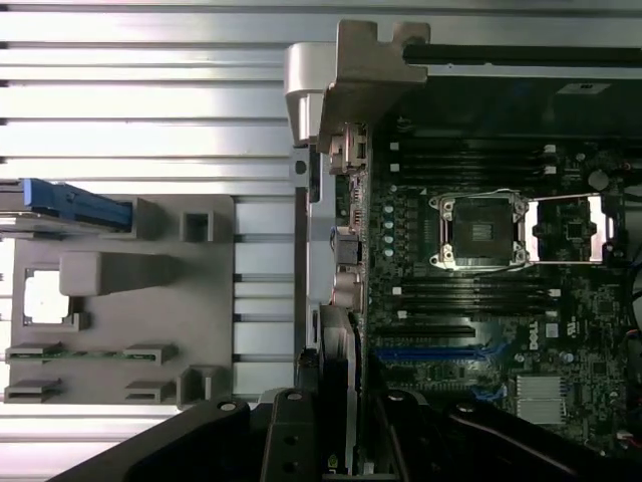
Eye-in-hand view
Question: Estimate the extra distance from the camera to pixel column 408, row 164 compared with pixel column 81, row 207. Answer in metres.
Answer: 0.094

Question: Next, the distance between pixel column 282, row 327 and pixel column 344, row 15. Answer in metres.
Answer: 0.327

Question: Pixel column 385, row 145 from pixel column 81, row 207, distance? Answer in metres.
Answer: 0.263

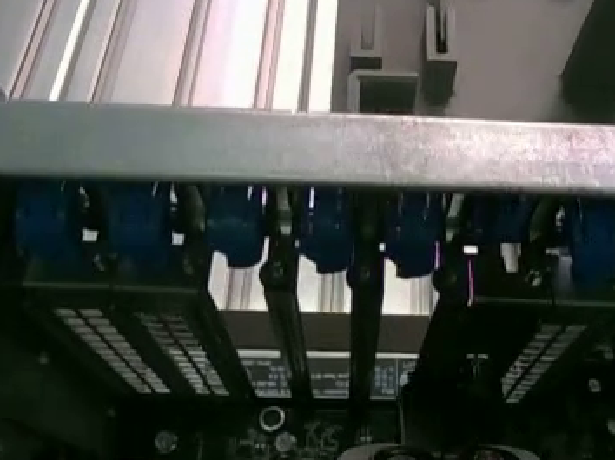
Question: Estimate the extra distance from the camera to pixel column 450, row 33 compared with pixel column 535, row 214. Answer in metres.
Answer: 0.168

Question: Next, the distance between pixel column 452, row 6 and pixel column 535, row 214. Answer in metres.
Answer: 0.241

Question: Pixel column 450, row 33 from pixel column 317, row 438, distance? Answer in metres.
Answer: 0.198

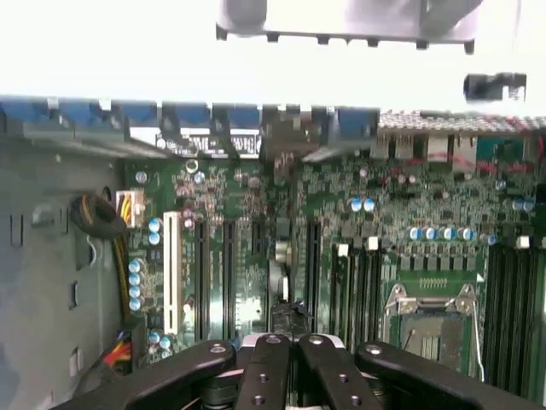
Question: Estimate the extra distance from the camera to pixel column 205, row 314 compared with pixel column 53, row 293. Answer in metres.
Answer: 0.081

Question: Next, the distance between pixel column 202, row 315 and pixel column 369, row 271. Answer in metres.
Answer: 0.129

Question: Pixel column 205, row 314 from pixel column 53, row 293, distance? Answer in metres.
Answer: 0.107

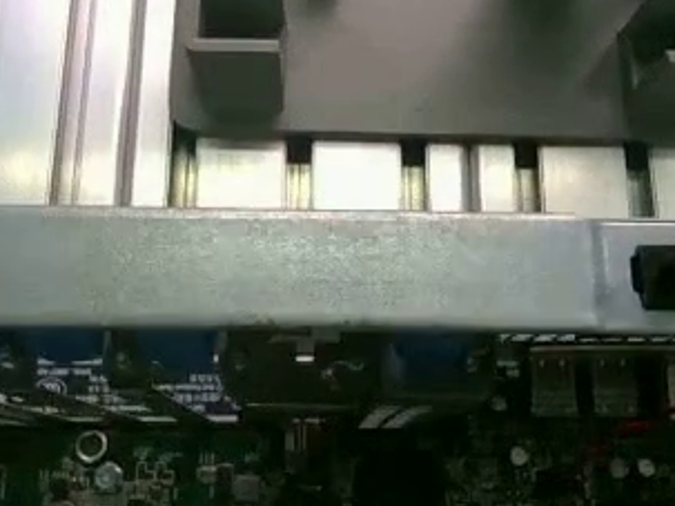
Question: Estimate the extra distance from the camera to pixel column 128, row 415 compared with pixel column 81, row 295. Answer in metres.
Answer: 0.110

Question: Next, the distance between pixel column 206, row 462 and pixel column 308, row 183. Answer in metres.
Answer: 0.100

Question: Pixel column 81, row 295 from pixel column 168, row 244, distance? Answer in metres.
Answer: 0.013

